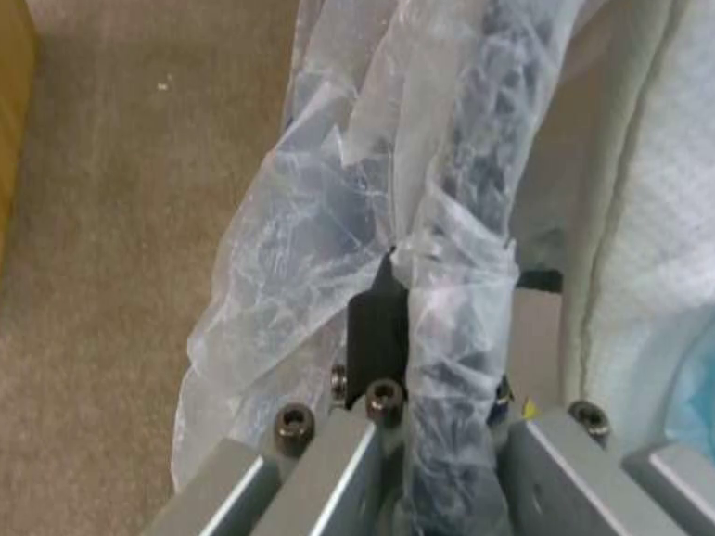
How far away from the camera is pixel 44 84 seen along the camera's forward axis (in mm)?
618

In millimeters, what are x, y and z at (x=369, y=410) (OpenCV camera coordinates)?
(3, 24, 99)

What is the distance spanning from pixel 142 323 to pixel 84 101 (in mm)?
288

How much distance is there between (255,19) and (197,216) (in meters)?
0.33

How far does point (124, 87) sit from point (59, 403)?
13.99 inches

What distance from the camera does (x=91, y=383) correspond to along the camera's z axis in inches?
17.29

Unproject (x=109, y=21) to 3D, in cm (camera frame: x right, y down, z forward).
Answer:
(-37.6, -28.1, 69.7)

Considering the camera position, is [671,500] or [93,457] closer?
[671,500]

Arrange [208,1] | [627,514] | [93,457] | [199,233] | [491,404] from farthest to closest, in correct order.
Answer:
[208,1] > [199,233] > [93,457] > [491,404] > [627,514]

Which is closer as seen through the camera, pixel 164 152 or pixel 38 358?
pixel 38 358

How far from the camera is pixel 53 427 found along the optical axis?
1.365 ft

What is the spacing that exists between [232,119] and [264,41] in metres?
0.15

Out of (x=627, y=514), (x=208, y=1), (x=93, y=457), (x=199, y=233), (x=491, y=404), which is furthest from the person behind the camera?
(x=208, y=1)

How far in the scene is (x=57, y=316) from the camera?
1.531 ft

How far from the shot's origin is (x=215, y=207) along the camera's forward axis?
0.56m

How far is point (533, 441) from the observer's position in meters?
0.09

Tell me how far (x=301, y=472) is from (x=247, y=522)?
0.01 metres

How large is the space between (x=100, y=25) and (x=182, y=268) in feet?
1.23

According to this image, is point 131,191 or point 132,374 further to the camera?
point 131,191

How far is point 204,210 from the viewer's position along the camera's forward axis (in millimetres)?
556

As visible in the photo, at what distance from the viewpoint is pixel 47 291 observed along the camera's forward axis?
0.48 meters

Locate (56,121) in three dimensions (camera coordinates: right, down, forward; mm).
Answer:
(-389, -141, 589)

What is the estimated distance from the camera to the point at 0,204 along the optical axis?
49.9 cm
